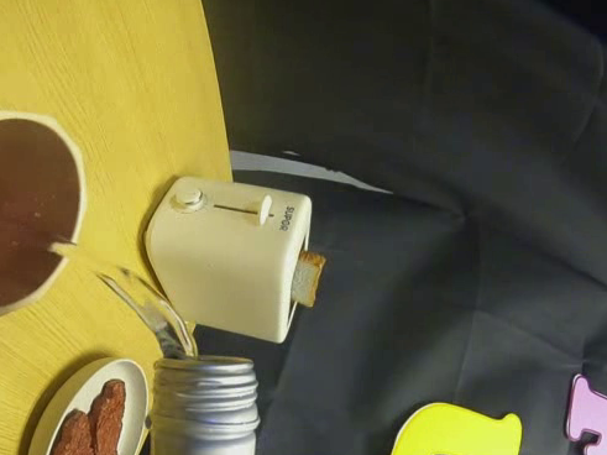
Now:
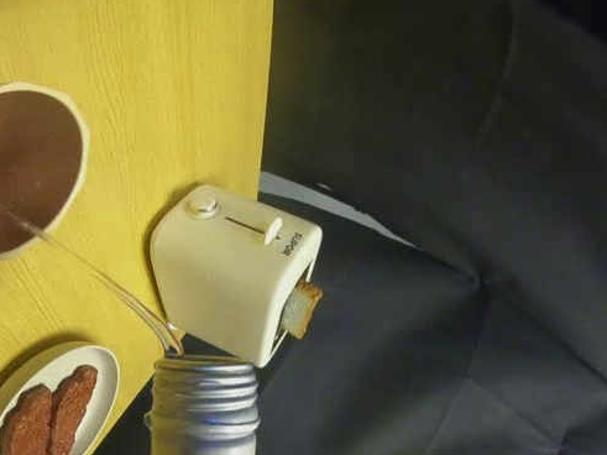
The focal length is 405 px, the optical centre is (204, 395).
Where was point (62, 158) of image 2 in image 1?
[57, 183]
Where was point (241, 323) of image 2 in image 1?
[254, 304]
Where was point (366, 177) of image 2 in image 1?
[326, 134]
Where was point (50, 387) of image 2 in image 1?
[84, 410]
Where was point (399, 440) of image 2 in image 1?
[428, 384]
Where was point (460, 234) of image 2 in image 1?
[433, 173]
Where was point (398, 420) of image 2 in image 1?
[422, 365]
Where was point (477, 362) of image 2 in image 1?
[483, 296]
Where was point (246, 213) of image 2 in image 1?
[232, 197]
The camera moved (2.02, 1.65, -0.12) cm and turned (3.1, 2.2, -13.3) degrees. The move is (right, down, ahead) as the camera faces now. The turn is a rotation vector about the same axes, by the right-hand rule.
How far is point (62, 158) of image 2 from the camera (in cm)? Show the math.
In image 1: (57, 183)
Lens distortion: too large to triangulate
Depth by eye ≈ 14.1 cm
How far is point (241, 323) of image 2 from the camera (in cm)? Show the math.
In image 1: (254, 304)
Lens distortion: too large to triangulate
Depth by eye ≈ 44.5 cm
